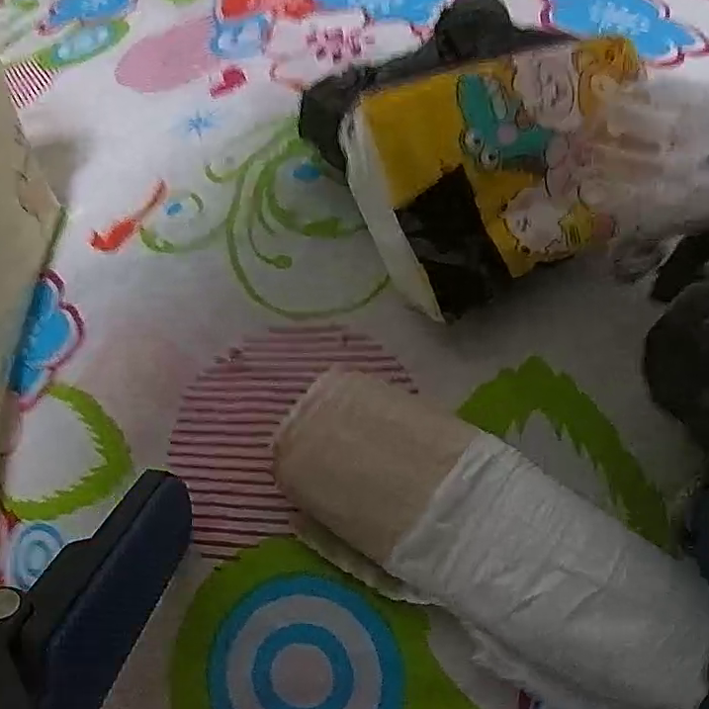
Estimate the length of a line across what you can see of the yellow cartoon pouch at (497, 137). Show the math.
Actual span ≈ 4.7 cm
Endpoints: (477, 61), (533, 267)
Apparent span = √((533 − 477)² + (267 − 61)²) = 213 px
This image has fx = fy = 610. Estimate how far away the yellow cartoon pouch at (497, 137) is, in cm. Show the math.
Distance from the camera = focal length × actual span ÷ apparent span = 610 × 4.7 ÷ 213 = 13.5 cm
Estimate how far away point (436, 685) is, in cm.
9.3
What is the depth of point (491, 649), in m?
0.096
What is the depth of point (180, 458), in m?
0.120
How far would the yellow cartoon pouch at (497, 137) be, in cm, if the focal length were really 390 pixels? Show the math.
Distance from the camera = focal length × actual span ÷ apparent span = 390 × 4.7 ÷ 213 = 8.6 cm
